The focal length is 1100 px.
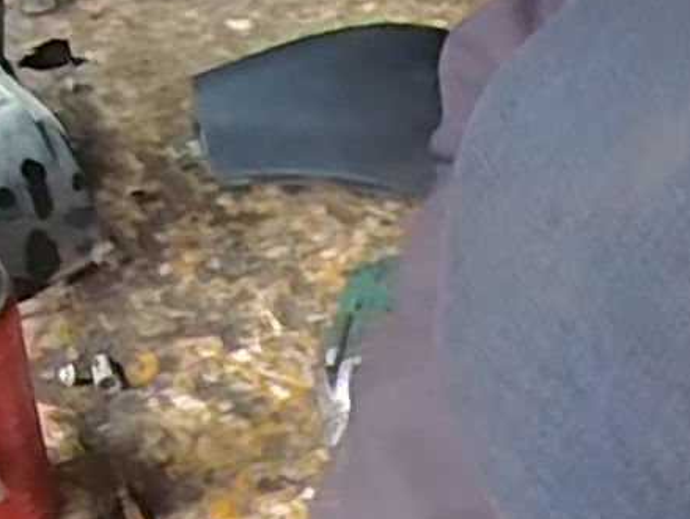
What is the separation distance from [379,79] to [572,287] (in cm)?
60.2

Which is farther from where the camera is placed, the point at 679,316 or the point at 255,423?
the point at 255,423

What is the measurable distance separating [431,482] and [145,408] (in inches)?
13.25

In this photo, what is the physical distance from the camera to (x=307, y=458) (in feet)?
1.866

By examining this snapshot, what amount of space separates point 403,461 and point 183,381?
33.3cm

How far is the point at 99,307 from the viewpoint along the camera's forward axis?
25.42 inches

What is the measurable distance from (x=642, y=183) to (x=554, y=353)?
0.029 meters

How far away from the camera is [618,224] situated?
0.143m

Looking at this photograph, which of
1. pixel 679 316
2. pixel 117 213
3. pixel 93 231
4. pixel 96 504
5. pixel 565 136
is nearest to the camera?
pixel 679 316

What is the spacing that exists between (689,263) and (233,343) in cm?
51.0

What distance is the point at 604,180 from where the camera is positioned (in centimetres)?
14.8

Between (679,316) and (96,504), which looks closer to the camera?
(679,316)

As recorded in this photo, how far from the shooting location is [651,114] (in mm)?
143

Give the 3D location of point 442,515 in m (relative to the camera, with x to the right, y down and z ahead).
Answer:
(0.025, 0.065, 0.277)

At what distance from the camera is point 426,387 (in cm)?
29.0

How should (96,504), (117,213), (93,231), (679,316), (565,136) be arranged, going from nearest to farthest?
1. (679,316)
2. (565,136)
3. (96,504)
4. (93,231)
5. (117,213)

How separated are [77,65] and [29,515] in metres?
0.425

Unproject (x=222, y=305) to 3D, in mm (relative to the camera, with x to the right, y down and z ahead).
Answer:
(-72, 28, 654)

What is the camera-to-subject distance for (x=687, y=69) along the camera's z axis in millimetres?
141

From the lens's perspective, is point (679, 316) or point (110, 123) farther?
point (110, 123)

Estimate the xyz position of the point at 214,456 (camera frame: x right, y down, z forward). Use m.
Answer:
(-0.067, 0.102, 0.568)

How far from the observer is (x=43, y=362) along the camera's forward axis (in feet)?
1.995

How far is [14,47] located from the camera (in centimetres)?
85.1
